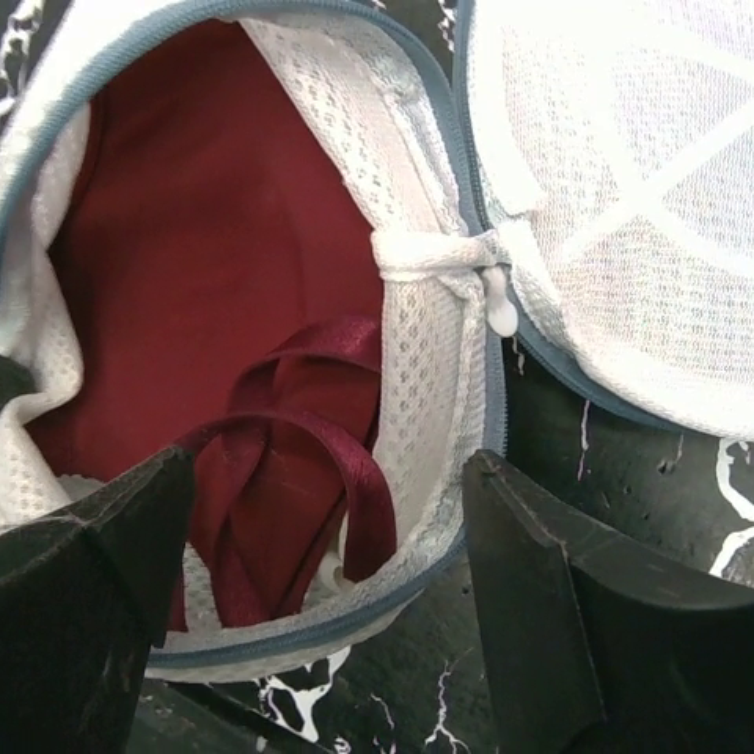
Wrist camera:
Q1. Looking at this frame, how far are the fingertips from the laundry bag at (175, 200)? Reply in plain English.
A1. 4.0 inches.

